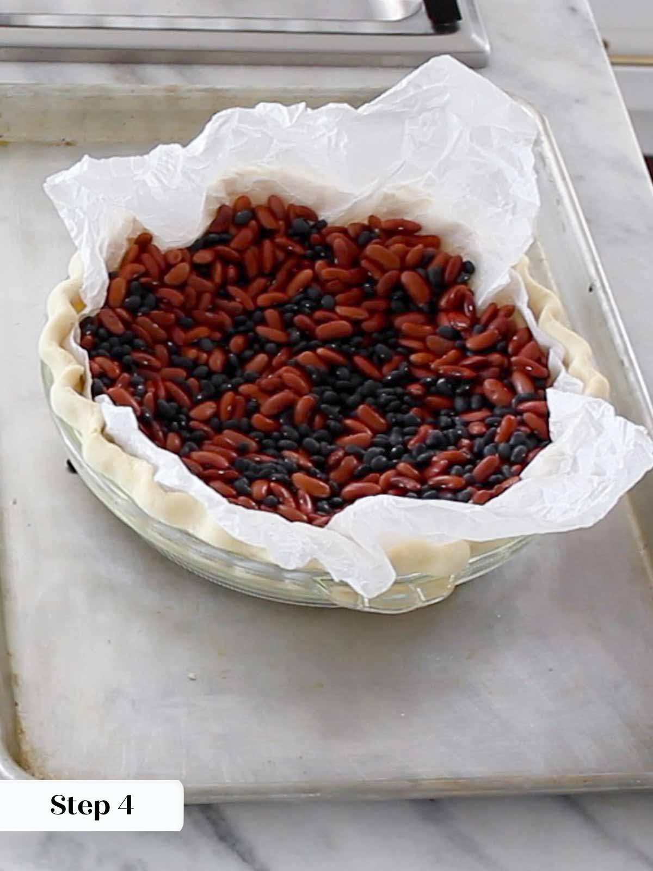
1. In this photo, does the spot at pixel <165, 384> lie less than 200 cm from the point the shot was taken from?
Yes
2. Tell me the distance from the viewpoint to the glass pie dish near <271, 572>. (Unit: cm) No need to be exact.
82
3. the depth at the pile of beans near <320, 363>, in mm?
916
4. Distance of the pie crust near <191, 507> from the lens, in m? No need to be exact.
0.80
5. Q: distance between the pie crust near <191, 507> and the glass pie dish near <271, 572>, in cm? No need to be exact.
5
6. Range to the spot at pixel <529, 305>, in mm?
937
